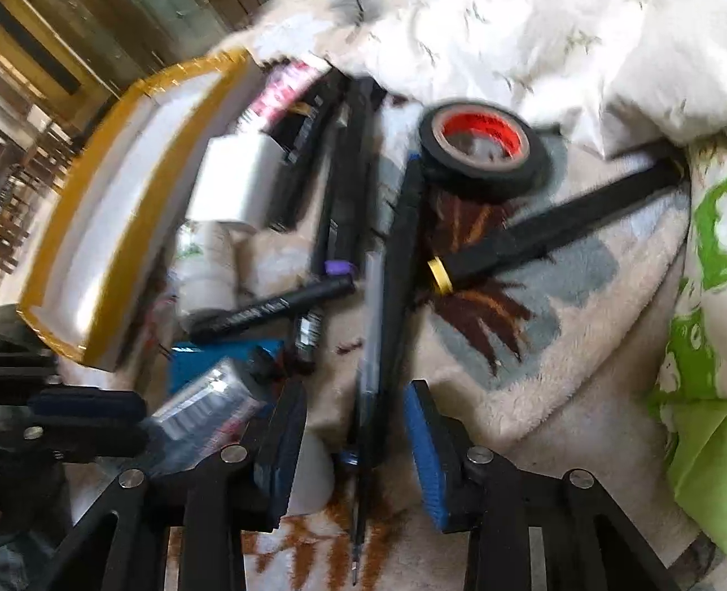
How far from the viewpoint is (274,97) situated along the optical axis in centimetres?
20.4

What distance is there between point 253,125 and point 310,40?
0.16 metres

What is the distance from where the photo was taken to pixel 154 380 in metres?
0.18

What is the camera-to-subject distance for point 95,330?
6.97 inches

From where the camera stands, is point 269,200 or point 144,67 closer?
point 269,200

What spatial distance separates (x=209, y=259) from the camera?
165 mm

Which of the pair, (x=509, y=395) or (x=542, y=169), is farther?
(x=542, y=169)

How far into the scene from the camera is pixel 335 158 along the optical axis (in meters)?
0.18

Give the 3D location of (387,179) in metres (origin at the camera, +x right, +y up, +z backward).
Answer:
(0.013, 0.061, -0.176)

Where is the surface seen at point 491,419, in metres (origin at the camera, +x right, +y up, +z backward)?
(0.042, -0.040, -0.104)

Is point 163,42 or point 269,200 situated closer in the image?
point 269,200

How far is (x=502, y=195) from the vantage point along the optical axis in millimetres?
140

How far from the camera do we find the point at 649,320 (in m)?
0.10

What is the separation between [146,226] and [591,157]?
0.896 feet

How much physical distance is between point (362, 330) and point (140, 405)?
10.4 cm

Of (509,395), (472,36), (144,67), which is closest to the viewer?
(509,395)

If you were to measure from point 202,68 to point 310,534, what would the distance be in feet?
1.26

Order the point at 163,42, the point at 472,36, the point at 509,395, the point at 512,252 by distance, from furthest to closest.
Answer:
1. the point at 163,42
2. the point at 472,36
3. the point at 512,252
4. the point at 509,395

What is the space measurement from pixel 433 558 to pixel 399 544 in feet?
0.05

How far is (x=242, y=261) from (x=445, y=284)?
0.376 feet

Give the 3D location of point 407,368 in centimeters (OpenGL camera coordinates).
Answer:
(1.7, -2.9, -13.5)

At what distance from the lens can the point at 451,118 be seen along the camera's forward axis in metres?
0.15

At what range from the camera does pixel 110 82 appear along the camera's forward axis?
1.72 metres
